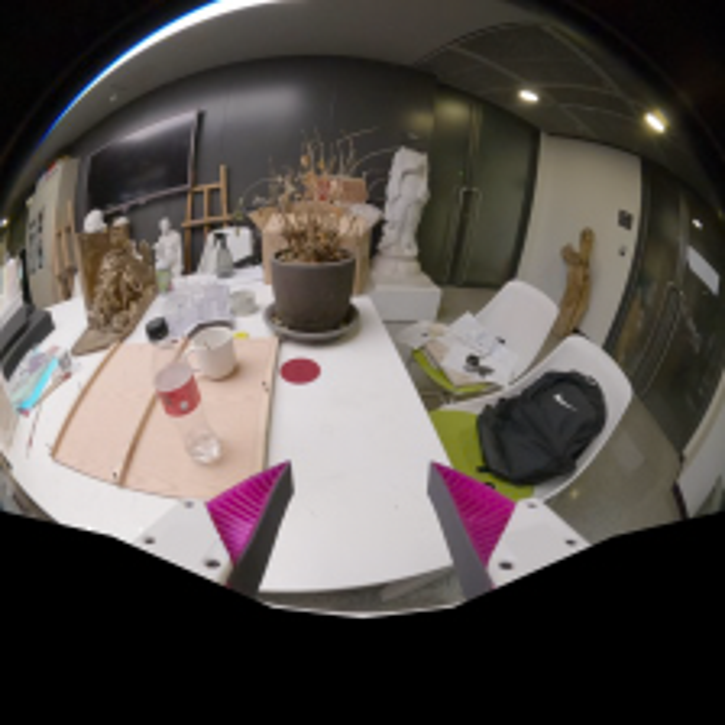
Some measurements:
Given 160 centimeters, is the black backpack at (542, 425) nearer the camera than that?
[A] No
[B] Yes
[B]
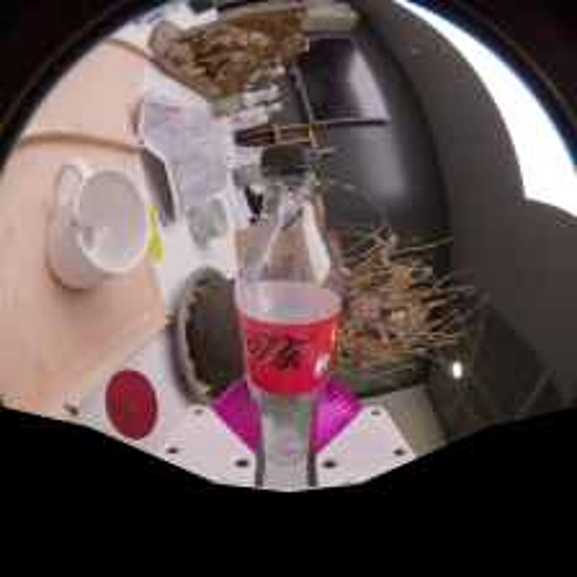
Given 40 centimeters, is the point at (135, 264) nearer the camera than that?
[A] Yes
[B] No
[A]
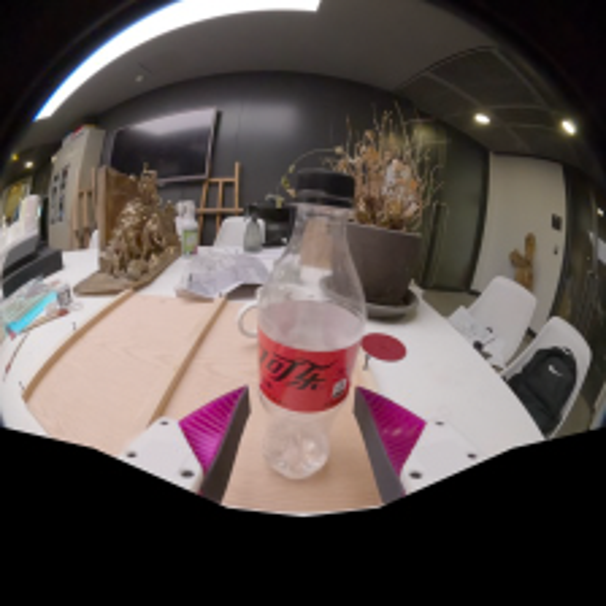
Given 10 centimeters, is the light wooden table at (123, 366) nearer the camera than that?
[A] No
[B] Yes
[A]
